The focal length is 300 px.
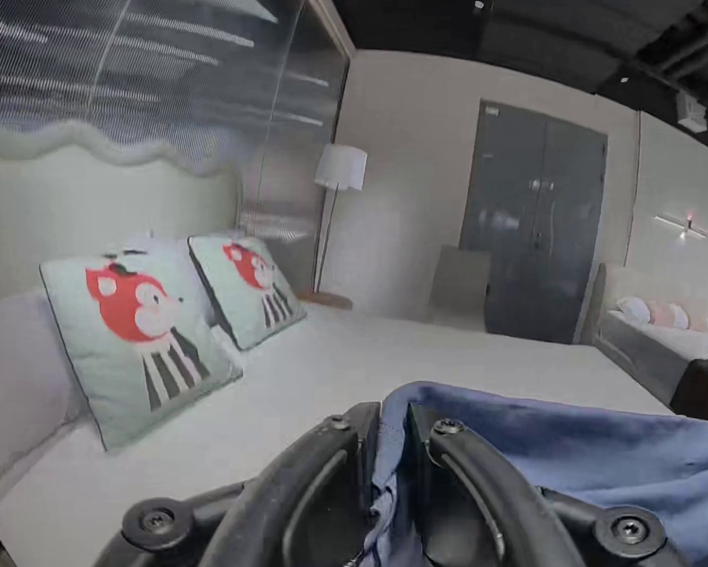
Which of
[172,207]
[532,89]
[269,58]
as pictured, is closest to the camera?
[172,207]

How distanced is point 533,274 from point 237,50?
300.1 cm

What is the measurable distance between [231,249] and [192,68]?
842mm

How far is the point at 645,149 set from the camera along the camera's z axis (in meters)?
2.00

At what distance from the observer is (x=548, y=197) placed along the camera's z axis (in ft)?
8.04

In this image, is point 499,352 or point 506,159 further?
point 506,159

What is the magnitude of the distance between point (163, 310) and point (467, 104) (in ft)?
9.83

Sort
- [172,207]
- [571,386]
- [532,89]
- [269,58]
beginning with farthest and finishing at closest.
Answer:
1. [532,89]
2. [269,58]
3. [172,207]
4. [571,386]

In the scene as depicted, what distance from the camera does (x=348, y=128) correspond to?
9.182 feet

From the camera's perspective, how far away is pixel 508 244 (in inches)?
103.75

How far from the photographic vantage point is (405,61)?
2.54m

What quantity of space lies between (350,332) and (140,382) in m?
0.80

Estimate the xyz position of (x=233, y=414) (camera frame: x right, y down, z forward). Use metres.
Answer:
(-0.275, 0.287, 0.608)

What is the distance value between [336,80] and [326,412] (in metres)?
2.96

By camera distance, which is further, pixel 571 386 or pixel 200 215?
pixel 200 215

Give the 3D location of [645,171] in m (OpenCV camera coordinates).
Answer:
(3.076, -1.237, 2.050)

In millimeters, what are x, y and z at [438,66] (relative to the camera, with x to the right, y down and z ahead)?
(770, -2199, 2466)

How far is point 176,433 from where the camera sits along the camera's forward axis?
50.7 cm

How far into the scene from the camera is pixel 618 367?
95.5 centimetres

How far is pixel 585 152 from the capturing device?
2.25 metres

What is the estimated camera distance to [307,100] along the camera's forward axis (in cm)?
212.0

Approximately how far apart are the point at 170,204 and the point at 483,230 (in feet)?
8.36

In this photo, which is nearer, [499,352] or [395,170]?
[499,352]
